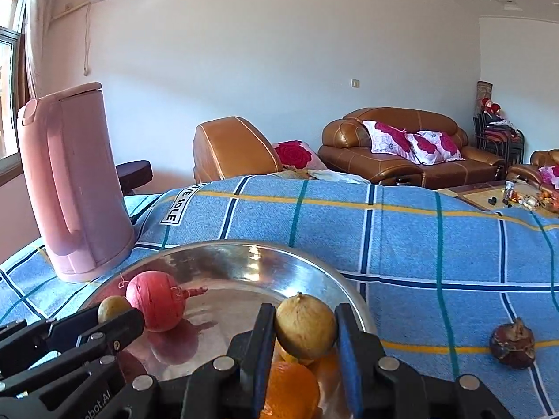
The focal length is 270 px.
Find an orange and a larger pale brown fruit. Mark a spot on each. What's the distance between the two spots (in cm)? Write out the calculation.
Orange: at (288, 398), depth ~ 12.0 cm
Larger pale brown fruit: at (306, 326), depth ~ 10.6 cm
Difference across the image ~ 4.5 cm
Depth difference = 12.0 - 10.6 = 1.4 cm
Total distance = sqrt(difference across the image**2 + depth difference**2) = sqrt(4.5**2 + 1.4**2) = 4.7 cm
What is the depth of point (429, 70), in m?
2.69
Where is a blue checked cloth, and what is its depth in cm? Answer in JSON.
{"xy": [433, 256], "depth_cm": 25.6}
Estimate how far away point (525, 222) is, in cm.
24.8
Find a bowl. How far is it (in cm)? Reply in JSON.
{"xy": [229, 254], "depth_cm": 25.6}
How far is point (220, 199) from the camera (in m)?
0.32
